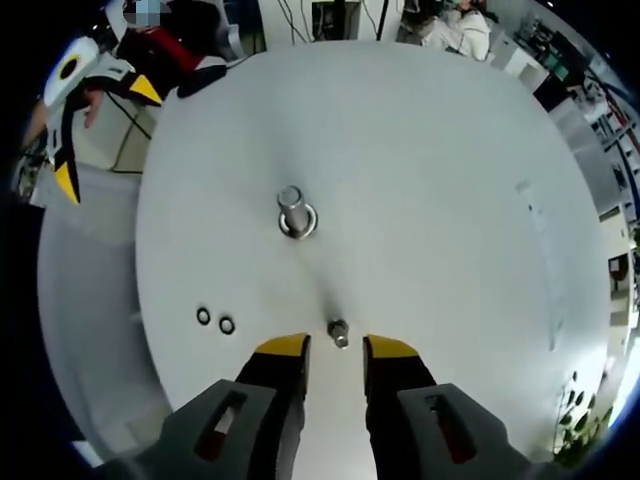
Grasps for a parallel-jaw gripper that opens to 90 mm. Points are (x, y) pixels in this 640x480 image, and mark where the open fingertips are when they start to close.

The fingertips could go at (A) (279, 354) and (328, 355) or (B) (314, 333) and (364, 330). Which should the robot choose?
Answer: B

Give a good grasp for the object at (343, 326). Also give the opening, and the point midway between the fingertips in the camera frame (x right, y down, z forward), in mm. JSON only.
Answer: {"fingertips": [[319, 336], [360, 334]], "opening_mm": 37, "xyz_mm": [11, 83, 181]}

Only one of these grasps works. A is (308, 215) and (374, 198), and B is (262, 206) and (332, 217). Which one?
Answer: B

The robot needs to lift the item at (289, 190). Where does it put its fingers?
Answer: [[272, 222], [318, 205]]

